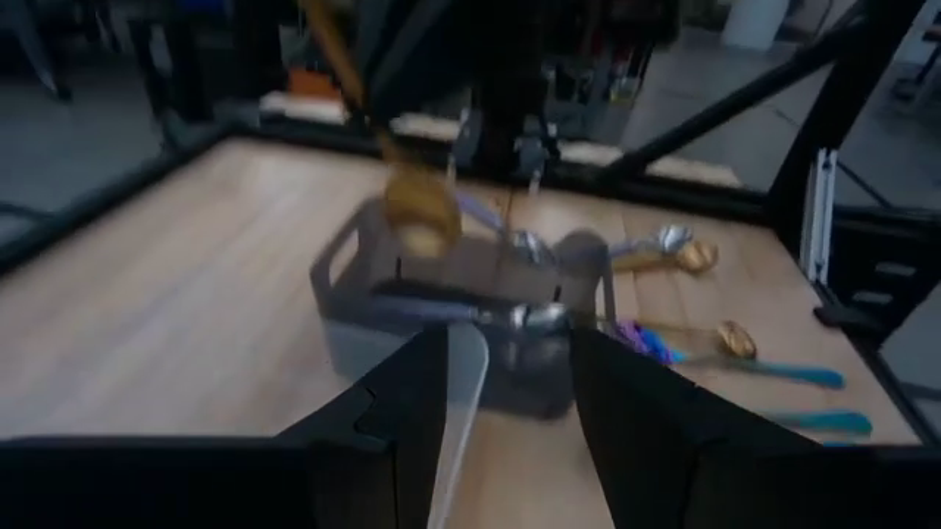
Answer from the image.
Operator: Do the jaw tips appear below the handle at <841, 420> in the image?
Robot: No.
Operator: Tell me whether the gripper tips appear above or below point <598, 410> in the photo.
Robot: Above.
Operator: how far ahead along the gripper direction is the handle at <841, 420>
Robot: Roughly 19.5 centimetres.
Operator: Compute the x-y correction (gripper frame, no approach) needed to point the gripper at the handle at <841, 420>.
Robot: Right 26.3 centimetres, down 17.0 centimetres.
